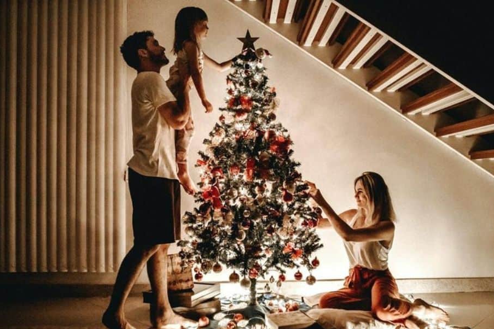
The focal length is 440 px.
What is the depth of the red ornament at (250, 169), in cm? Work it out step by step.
Edges: (252, 157), (248, 181)
True span ≈ 13.2 cm
Apparent span = √((252 - 248)² + (181 - 157)²) = 24 px
Depth = focal length · true span / apparent span = 440 · 13.2 / 24 = 242.0 cm
